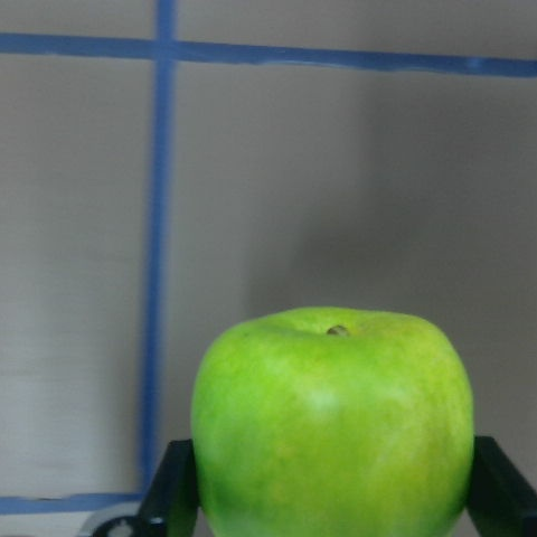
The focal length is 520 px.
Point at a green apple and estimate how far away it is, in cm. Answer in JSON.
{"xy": [333, 427], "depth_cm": 13.1}
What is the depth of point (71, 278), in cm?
27.0
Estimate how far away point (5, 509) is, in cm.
27.5
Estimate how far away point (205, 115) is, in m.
0.27
